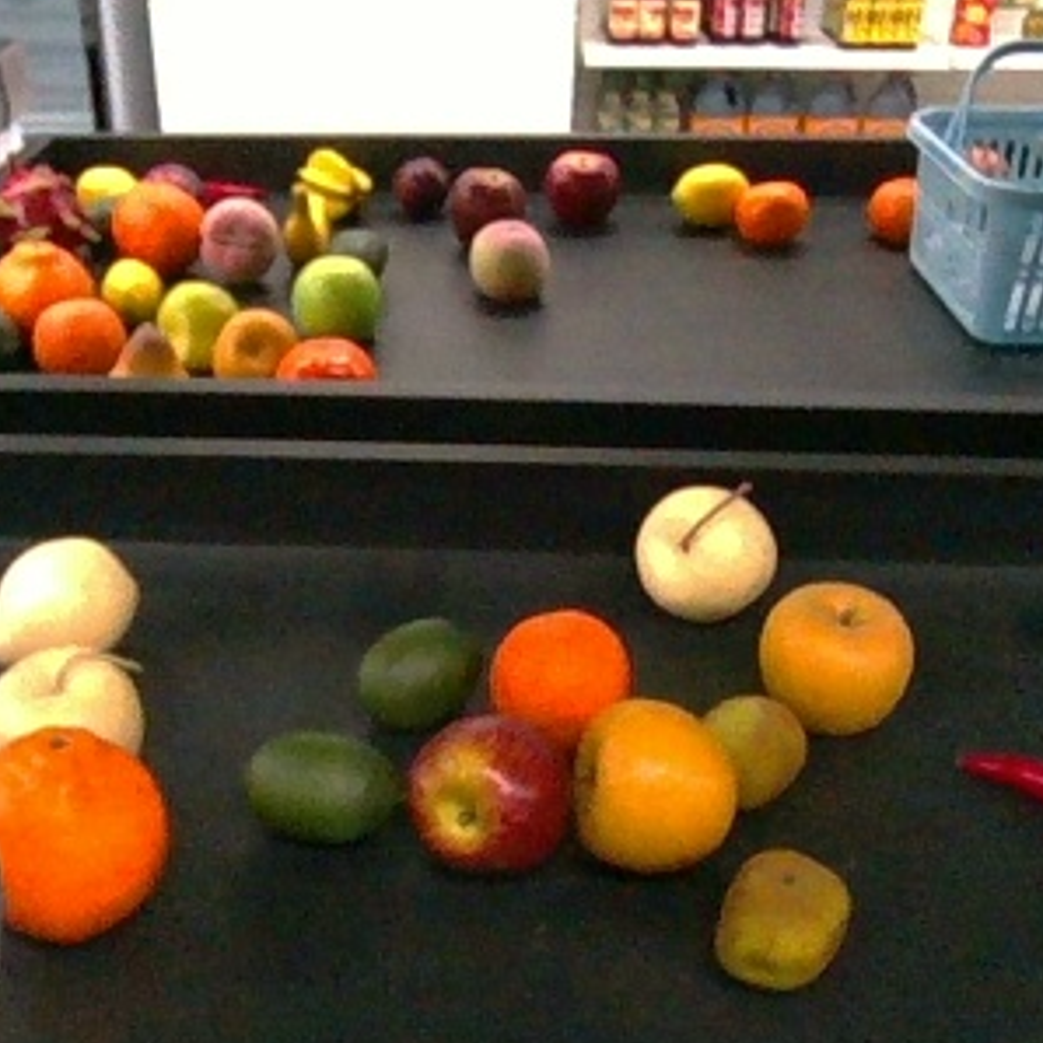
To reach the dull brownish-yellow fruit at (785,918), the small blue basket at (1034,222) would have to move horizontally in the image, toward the left.
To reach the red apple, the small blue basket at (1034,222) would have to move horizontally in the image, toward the left.
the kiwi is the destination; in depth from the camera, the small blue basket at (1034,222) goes closer
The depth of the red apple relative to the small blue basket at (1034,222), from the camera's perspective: closer.
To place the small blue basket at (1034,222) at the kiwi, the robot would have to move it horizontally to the left in the image.
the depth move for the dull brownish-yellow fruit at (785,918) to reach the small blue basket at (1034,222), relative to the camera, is farther
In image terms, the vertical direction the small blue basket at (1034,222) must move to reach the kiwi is down.
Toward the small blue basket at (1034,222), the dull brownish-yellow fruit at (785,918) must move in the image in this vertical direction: up.
